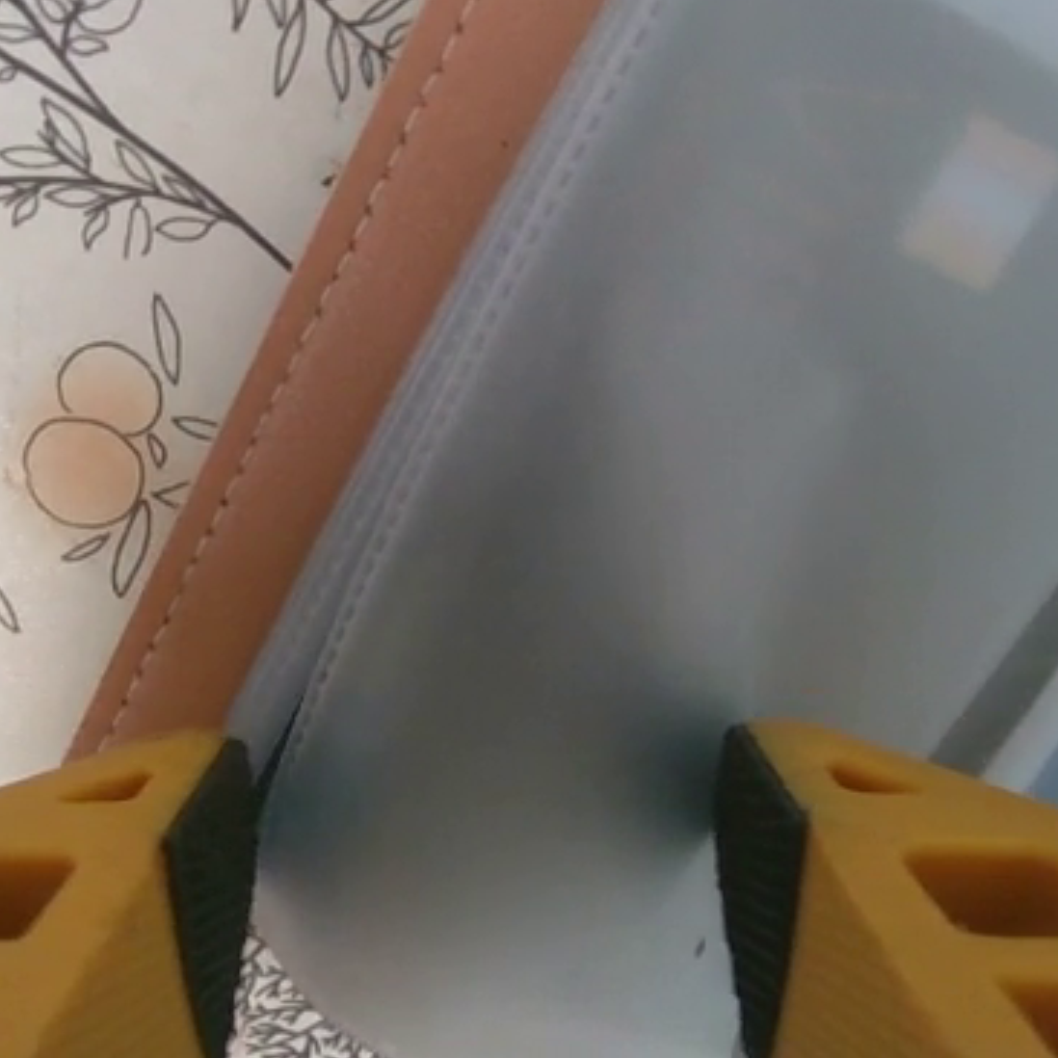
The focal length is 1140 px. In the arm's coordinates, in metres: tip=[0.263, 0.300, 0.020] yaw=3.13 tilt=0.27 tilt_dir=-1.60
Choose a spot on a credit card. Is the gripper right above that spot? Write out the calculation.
Credit card: at (912, 429)
Going straight down, the gripper lands at: (487, 782)
Gap right in the picture ≈ 0.033 m
Gap up in the picture ≈ 0.030 m
Picture right, in the arm's axes = (cos(yaw), sin(yaw)) = (cos(3.13), sin(3.13)) = (-1.000, 0.012)
Picture up, in the arm's axes = (-sin(yaw), cos(yaw)) = (-0.012, -1.000)
Move = gap right × picture right + gap up × picture up = 0.033 × (-1.000, 0.012) + 0.030 × (-0.012, -1.000) = (-0.033, -0.030) m
Goal = tip + move = (0.263, 0.300) + (-0.033, -0.030) = (0.230, 0.270) m
Distance to move = √((-0.033)² + (-0.030)²) = 0.045 m
Lined up (within 0.02 m)? 0.045 ≥ 0.02, so no
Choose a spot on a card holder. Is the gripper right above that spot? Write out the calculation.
Card holder: at (391, 284)
Going straight down, the gripper lands at: (487, 782)
Gap right in the picture ≈ -0.007 m
Gap up in the picture ≈ 0.041 m
Picture right, in the arm's axes = (cos(yaw), sin(yaw)) = (cos(3.13), sin(3.13)) = (-1.000, 0.012)
Picture up, in the arm's axes = (-sin(yaw), cos(yaw)) = (-0.012, -1.000)
Move = gap right × picture right + gap up × picture up = -0.007 × (-1.000, 0.012) + 0.041 × (-0.012, -1.000) = (0.007, -0.041) m
Goal = tip + move = (0.263, 0.300) + (0.007, -0.041) = (0.270, 0.259) m
Distance to move = √(0.007² + (-0.041)²) = 0.042 m
Lined up (within 0.02 m)? 0.042 ≥ 0.02, so no
